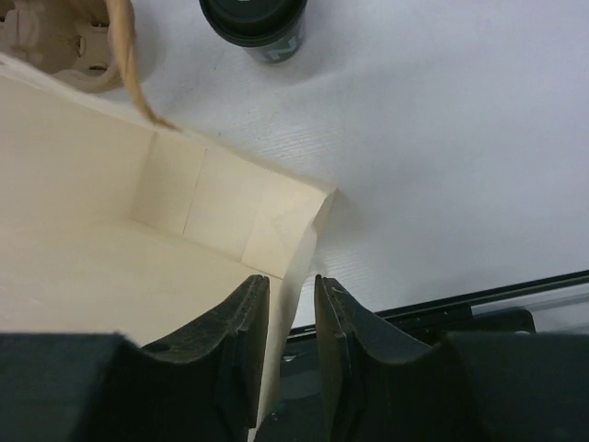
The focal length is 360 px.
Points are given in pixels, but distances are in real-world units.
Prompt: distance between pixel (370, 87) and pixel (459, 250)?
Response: The real-world distance between pixel (370, 87) and pixel (459, 250) is approximately 18.8 centimetres.

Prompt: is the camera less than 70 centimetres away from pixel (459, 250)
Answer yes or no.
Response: Yes.

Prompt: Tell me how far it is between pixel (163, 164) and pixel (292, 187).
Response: Pixel (163, 164) and pixel (292, 187) are 14.1 centimetres apart.

